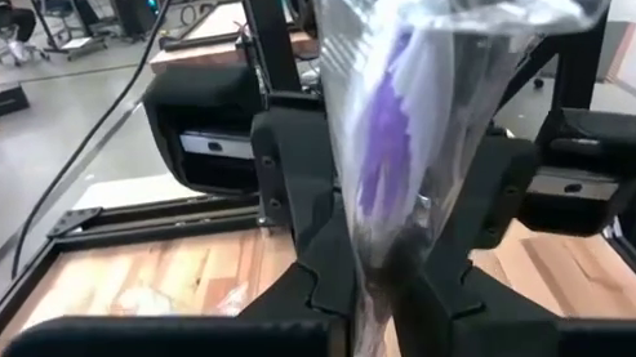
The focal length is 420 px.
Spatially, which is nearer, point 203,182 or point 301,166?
point 301,166

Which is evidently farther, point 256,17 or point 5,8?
point 5,8

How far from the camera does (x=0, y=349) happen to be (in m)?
0.492

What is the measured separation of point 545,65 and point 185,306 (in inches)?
20.66

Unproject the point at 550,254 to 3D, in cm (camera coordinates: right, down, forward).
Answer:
(27.2, 8.9, 47.9)

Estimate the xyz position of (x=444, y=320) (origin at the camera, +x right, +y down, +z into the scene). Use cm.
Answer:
(2.0, 2.2, 6.5)

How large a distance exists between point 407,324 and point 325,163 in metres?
0.068

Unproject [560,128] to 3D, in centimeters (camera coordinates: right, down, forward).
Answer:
(8.5, -1.8, 14.2)

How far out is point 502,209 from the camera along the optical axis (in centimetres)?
15.0

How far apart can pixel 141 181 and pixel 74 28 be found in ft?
17.929

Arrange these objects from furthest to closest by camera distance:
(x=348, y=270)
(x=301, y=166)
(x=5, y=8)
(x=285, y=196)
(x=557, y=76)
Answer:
1. (x=5, y=8)
2. (x=557, y=76)
3. (x=285, y=196)
4. (x=301, y=166)
5. (x=348, y=270)

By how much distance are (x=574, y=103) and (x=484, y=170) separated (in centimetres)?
47.3

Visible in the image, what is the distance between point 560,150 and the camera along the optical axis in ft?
0.479

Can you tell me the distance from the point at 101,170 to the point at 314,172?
9.746 ft

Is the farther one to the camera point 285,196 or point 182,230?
point 182,230

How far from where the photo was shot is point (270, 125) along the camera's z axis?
145mm

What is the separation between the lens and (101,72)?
4.629m

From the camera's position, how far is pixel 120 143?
3.096 m

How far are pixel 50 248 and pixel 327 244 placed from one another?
662 mm

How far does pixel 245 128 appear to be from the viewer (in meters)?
0.170

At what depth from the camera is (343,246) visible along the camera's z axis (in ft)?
0.273

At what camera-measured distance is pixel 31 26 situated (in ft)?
15.785

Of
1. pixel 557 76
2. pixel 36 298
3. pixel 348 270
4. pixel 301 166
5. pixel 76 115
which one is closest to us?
pixel 348 270
